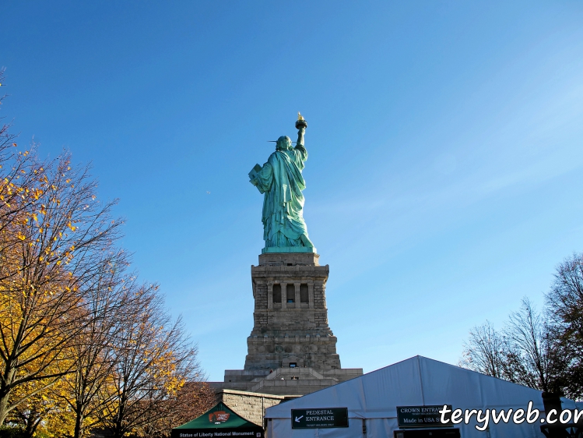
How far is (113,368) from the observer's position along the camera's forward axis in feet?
60.5

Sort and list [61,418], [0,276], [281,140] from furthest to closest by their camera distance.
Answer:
[281,140]
[61,418]
[0,276]

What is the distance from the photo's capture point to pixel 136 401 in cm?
1928

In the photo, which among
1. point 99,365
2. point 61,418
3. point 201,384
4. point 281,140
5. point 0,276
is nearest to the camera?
point 0,276

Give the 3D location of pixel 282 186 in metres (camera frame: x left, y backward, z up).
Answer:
(0.86, -45.90, 2.92)

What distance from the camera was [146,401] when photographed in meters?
22.0

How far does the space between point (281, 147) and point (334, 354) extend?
66.3 ft

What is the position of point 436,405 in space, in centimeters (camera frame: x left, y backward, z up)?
(-405, -1433, -522)

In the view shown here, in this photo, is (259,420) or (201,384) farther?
(201,384)

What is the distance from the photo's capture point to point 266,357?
122 feet

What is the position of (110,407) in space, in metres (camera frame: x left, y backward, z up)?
(7.07, -19.59, -7.36)

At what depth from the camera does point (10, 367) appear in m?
11.7

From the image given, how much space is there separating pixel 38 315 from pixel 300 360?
26536mm

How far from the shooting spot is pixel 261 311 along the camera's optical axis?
40.0 m

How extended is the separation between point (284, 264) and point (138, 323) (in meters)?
24.7

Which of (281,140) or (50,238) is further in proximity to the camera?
(281,140)

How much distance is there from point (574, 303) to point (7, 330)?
27937mm

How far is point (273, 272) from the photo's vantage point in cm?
4101

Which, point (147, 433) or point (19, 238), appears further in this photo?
point (147, 433)

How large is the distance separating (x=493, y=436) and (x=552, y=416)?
8.54 feet

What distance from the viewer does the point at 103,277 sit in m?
16.7

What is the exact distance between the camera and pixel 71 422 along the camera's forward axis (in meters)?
20.3

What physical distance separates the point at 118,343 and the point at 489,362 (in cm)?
2831
